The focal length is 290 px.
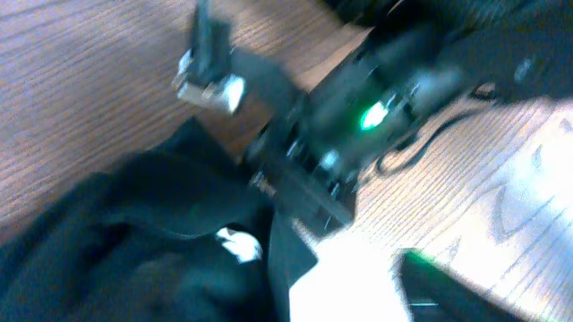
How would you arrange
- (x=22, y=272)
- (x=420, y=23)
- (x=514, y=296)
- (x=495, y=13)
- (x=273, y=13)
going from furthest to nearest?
1. (x=514, y=296)
2. (x=273, y=13)
3. (x=22, y=272)
4. (x=420, y=23)
5. (x=495, y=13)

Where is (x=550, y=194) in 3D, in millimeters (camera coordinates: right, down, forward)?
(300, 38, 331)

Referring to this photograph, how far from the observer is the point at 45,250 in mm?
192

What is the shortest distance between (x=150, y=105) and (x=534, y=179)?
410 mm

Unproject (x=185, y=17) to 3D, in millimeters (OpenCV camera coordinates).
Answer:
(-92, -129, 259)

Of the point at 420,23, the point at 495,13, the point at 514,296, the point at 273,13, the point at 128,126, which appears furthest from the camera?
the point at 514,296

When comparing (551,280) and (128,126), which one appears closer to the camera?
(128,126)

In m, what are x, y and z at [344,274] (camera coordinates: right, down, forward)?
(0.050, 0.102, 0.261)

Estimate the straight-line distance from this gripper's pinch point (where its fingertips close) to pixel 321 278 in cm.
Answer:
17.7

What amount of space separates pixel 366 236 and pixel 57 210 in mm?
251

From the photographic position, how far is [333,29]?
0.293m

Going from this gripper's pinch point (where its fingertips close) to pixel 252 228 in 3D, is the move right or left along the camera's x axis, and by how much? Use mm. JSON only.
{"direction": "left", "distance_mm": 27}

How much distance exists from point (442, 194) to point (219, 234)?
224 mm

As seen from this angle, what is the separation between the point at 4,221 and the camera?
207 millimetres

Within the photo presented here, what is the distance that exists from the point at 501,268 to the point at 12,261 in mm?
426

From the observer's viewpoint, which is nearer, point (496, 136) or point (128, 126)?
point (128, 126)

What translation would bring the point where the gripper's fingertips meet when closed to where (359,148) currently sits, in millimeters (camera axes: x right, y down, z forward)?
(38, -41, 57)

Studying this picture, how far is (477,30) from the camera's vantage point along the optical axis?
106 millimetres

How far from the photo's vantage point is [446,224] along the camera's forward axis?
0.961 feet

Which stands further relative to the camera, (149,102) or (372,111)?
(149,102)

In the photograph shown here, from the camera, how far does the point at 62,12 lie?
0.235 metres

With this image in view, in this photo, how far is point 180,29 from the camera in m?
0.256

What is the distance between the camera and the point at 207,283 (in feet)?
0.699

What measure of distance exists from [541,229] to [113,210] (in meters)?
0.425

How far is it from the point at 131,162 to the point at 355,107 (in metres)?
0.180

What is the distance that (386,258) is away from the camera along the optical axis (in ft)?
0.894

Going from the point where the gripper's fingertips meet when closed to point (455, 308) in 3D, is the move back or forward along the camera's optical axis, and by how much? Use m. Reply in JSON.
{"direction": "back", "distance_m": 0.024}
